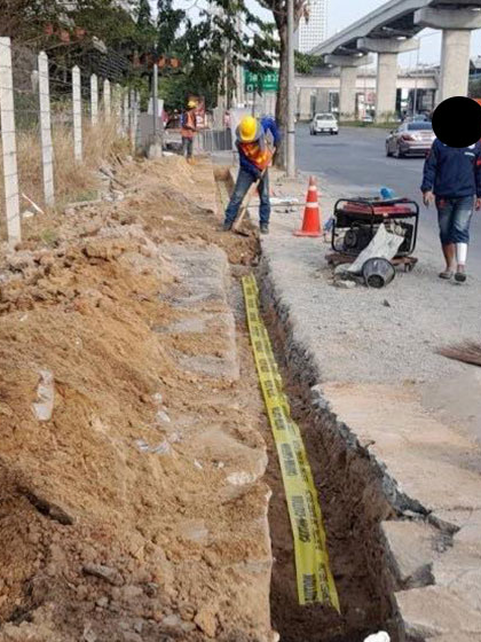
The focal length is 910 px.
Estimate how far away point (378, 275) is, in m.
8.719
